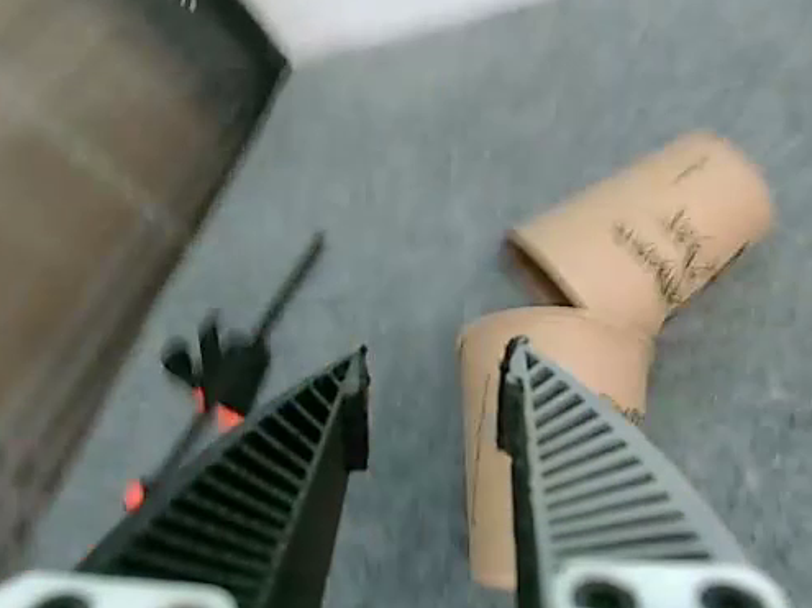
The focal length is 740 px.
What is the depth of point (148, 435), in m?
0.43
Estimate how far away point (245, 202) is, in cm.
53.8
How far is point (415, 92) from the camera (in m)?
0.52
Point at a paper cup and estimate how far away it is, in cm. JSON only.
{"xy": [629, 248], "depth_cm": 27.3}
